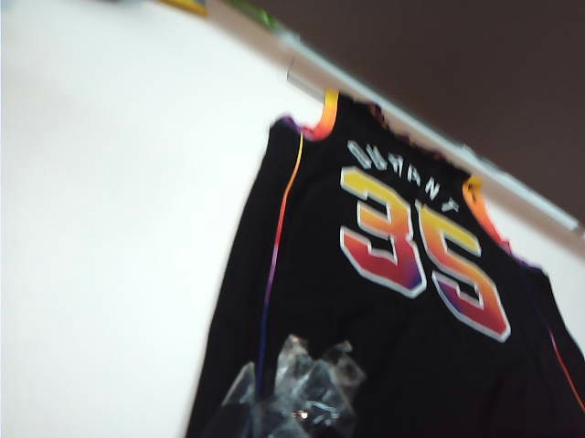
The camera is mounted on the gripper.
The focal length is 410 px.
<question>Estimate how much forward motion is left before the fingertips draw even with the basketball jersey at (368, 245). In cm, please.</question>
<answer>27.9 cm.</answer>
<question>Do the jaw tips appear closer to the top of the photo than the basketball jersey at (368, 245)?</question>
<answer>No.</answer>
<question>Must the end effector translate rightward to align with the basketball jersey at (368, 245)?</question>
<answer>yes</answer>
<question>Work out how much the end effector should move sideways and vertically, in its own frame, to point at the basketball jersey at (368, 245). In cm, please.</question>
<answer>Right 7.4 cm, down 13.9 cm.</answer>
